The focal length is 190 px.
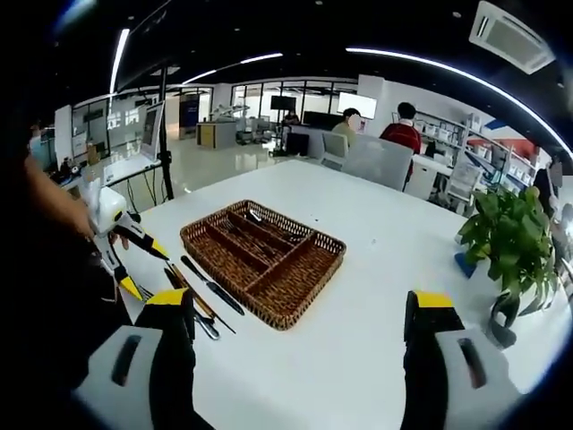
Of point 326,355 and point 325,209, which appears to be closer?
point 326,355

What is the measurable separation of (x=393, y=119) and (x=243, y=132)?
4686 mm

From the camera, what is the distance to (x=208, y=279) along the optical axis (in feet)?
1.178

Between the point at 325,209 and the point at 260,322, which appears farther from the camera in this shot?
the point at 325,209

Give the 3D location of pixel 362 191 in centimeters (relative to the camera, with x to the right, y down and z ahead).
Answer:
(32.0, -9.0, 89.8)

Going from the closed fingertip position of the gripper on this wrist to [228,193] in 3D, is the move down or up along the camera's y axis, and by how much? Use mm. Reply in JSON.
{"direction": "up", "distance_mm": 122}

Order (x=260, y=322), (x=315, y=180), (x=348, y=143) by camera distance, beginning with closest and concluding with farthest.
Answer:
(x=260, y=322) → (x=315, y=180) → (x=348, y=143)

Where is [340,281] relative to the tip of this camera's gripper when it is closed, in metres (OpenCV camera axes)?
(0.087, 0.109, 0.272)

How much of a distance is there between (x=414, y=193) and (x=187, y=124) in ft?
23.852

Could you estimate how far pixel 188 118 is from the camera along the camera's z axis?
560.2 centimetres

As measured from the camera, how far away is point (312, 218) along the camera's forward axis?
63.4 centimetres

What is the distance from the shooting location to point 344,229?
589 mm

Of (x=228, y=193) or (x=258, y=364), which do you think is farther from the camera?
(x=228, y=193)

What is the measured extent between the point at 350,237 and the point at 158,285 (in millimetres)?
536

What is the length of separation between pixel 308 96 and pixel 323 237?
665.0 cm

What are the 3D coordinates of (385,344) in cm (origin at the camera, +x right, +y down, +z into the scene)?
(16.3, 25.1, 25.7)

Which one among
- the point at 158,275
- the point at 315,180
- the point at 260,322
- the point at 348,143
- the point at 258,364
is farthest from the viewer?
the point at 348,143

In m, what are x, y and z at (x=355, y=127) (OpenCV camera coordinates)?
(0.782, -1.096, 2.287)

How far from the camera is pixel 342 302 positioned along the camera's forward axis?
1.148ft

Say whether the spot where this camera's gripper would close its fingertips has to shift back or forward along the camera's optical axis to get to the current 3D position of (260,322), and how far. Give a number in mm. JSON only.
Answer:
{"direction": "forward", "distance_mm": 166}

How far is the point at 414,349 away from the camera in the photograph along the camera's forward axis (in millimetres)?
53

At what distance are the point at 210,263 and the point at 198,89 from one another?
770.1 centimetres

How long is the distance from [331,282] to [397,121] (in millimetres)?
5618

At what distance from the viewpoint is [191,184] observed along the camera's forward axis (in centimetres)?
283.2

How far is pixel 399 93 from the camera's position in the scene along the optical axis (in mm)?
4111

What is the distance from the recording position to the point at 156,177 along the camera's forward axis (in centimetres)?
296.6

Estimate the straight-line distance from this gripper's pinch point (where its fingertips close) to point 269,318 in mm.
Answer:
210
